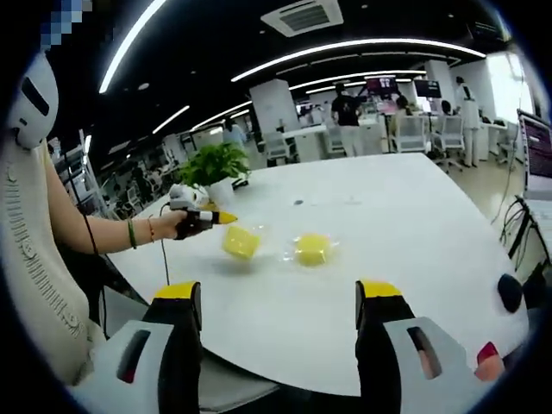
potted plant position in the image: (216,166)
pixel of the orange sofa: orange sofa not visible
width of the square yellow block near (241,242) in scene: 9.2cm
